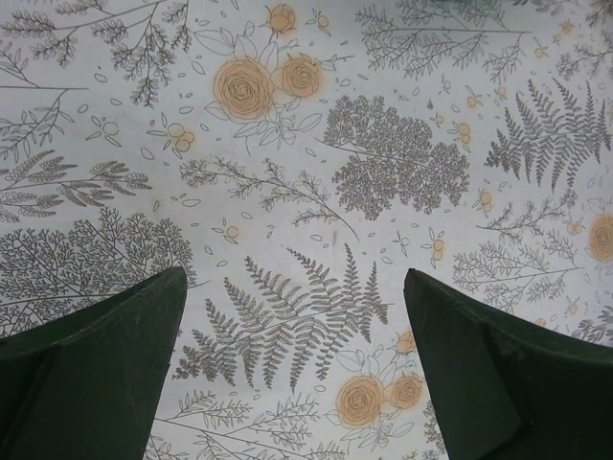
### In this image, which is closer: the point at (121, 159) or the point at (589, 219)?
The point at (121, 159)

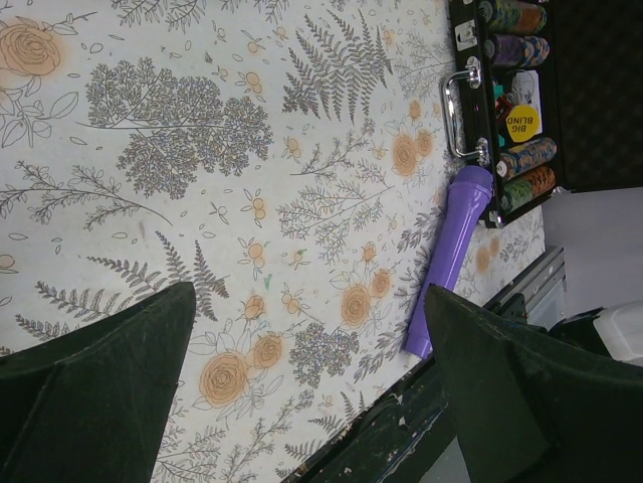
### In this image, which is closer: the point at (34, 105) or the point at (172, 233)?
The point at (34, 105)

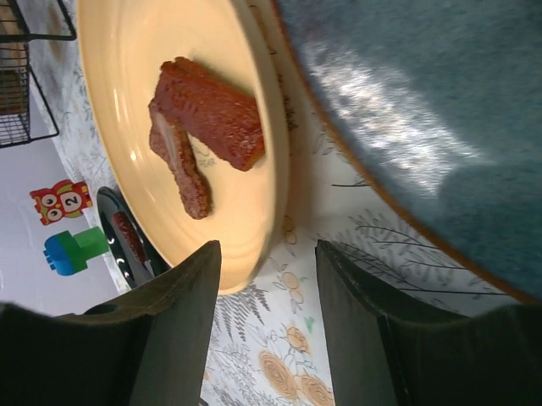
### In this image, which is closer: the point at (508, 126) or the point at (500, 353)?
The point at (500, 353)

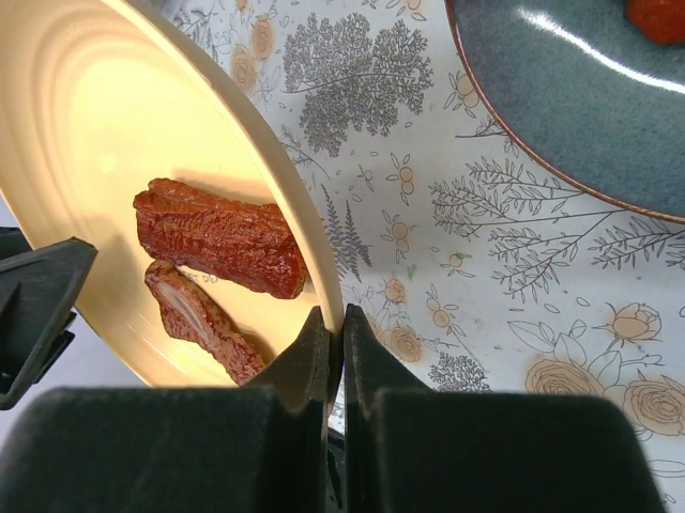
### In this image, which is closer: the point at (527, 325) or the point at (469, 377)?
The point at (527, 325)

